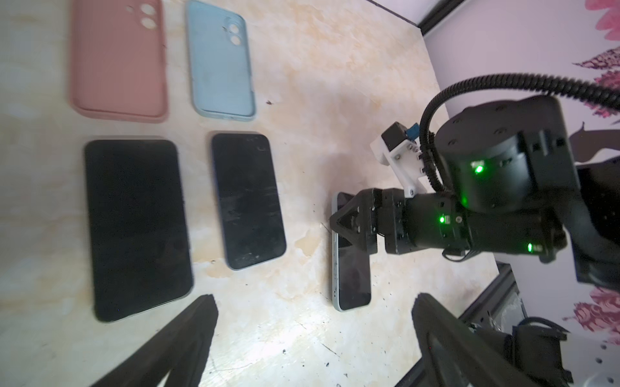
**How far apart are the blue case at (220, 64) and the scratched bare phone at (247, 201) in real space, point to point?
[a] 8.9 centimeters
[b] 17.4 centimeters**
[b] 17.4 centimeters

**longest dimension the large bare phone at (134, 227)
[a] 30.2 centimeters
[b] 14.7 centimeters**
[b] 14.7 centimeters

